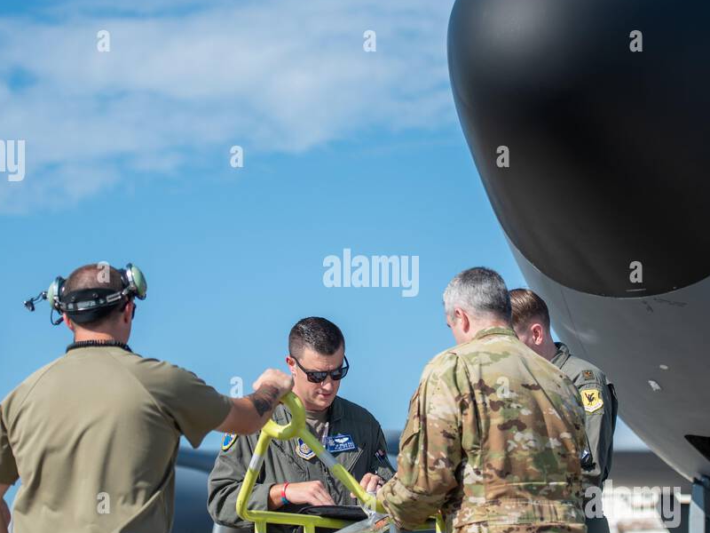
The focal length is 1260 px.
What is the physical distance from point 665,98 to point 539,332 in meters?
0.95

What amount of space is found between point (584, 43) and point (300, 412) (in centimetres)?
163

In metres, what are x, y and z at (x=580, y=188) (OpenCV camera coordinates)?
(0.80, -0.27, 4.47)

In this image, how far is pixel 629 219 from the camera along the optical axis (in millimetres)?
4486

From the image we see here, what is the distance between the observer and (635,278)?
4735mm

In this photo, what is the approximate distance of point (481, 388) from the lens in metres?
3.46

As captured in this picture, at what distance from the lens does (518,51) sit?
4.42 m

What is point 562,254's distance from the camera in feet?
15.8

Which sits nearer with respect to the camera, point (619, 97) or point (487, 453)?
point (487, 453)

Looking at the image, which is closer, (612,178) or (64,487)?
(64,487)

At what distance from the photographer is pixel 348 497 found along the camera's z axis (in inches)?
189

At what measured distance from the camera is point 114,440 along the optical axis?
3232mm

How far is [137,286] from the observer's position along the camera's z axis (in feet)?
11.3

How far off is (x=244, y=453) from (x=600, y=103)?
70.8 inches

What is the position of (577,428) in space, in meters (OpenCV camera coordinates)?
(0.62, 0.45, 3.50)

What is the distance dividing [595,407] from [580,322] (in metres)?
0.79

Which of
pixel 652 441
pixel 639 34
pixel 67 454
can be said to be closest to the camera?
pixel 67 454

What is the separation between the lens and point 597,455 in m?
4.52

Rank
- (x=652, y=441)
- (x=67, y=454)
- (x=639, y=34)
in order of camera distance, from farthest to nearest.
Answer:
(x=652, y=441) > (x=639, y=34) > (x=67, y=454)

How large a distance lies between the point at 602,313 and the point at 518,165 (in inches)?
32.3

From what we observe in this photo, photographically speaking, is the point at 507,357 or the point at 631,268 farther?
the point at 631,268

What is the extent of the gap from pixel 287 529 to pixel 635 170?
1.80 meters

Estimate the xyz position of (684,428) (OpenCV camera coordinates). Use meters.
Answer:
(1.44, 0.71, 5.48)
